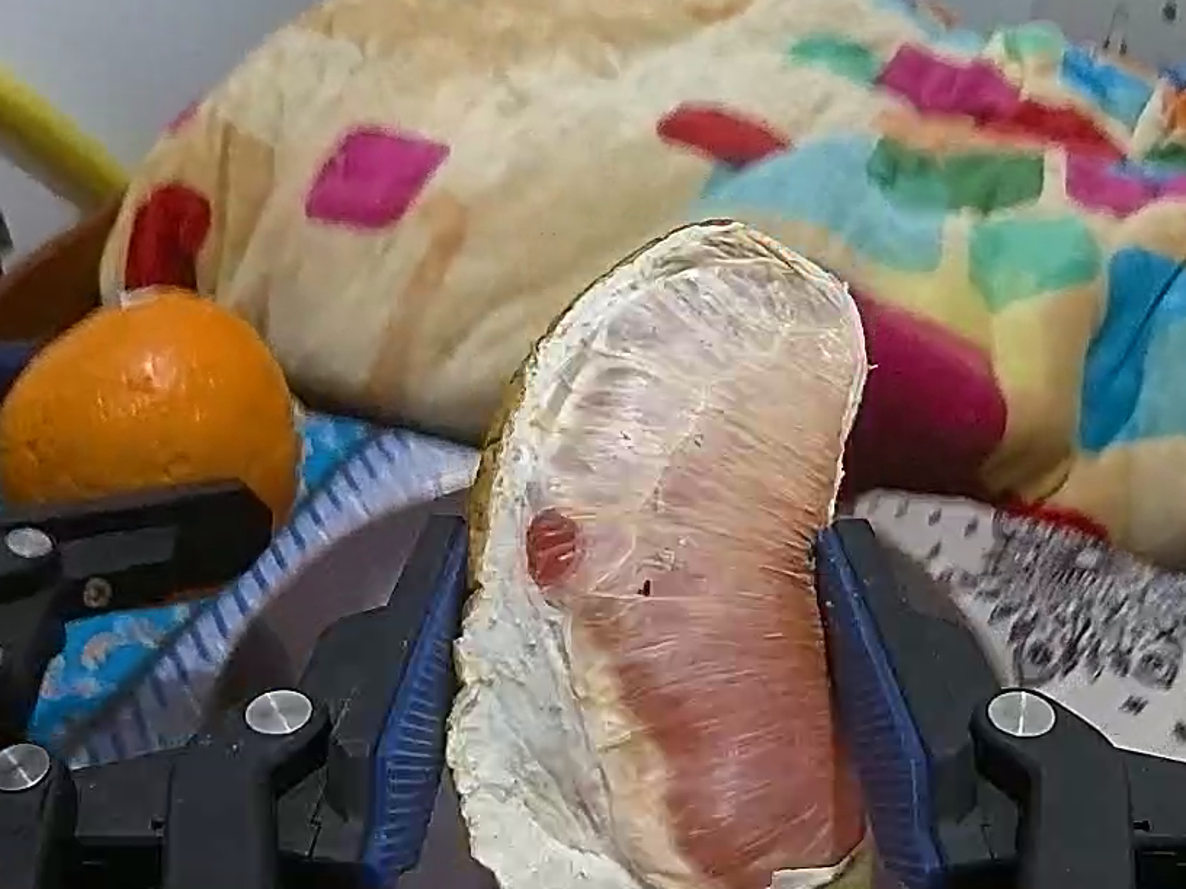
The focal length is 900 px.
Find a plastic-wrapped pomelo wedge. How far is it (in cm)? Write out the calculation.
Pixel: (667, 583)
Endpoints: (470, 575), (815, 576)
Size in pixels = √((815 - 470)² + (576 - 575)²) = 345 px
Real size ≈ 3.9 cm
Depth = focal length × real size / size in pixels = 900 × 3.9 / 345 = 10.2 cm
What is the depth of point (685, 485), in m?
0.10
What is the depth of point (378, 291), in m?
0.51
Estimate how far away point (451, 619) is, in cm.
9.1
